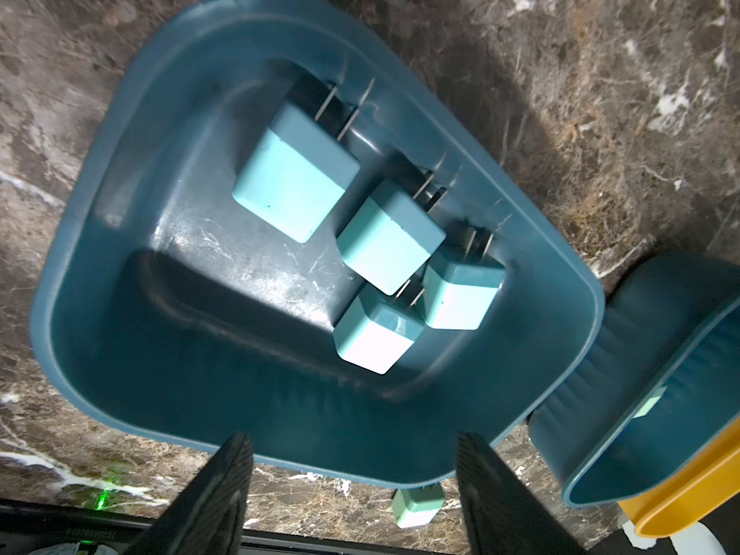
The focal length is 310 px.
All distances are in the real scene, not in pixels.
The vector from point (44, 320) to point (373, 195) has a length of 13.8 cm.
In this image, the depth of point (448, 528) is roughly 42.3 cm.
The picture puts point (44, 320) at a depth of 9.1 cm.
The segment joining point (260, 154) and point (47, 500) has a length of 28.0 cm.
The straight-line distance between point (250, 120) and point (484, 276) is 14.9 cm.
In this photo, of point (47, 500) and point (250, 120), the one closer to the camera is point (250, 120).
Measured from the camera, the farther of point (373, 195) and point (260, 154) is point (373, 195).
